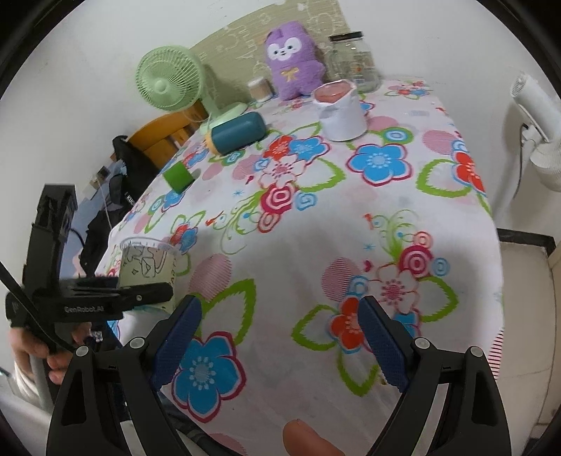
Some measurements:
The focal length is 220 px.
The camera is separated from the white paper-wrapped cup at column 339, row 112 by 9.2 inches.
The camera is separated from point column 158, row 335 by 2.8 inches.
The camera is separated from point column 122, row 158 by 32.5 inches.
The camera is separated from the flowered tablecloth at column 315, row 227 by 8.2 inches.
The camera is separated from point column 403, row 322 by 5.0 inches.
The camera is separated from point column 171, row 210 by 14.4 inches.
